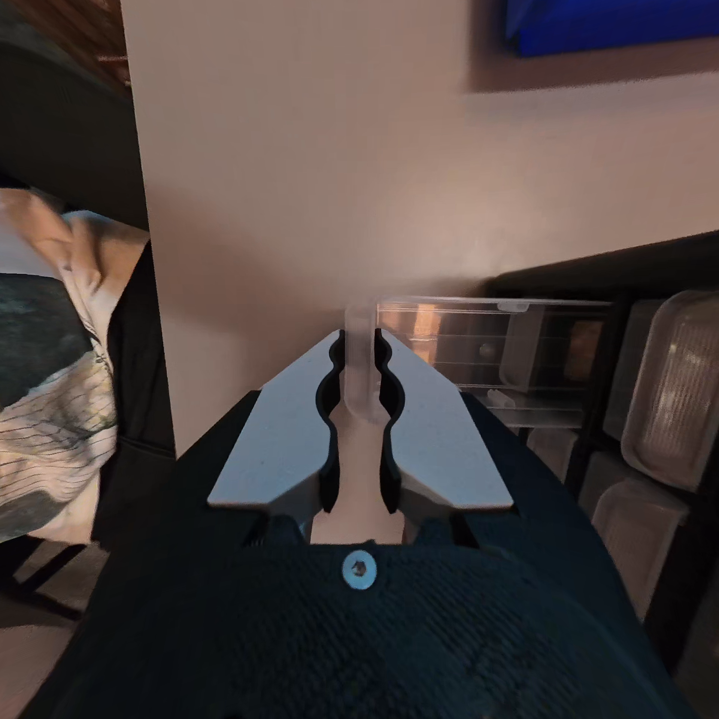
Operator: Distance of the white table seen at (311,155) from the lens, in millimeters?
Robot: Close to 211 millimeters.
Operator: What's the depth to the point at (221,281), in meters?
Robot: Close to 0.230 meters.
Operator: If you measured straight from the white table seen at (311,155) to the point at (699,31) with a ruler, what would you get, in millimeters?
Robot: approx 243 millimeters
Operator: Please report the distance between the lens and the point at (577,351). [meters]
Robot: Maybe 0.157 meters.
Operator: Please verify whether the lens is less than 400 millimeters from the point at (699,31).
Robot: yes
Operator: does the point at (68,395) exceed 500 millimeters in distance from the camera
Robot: no
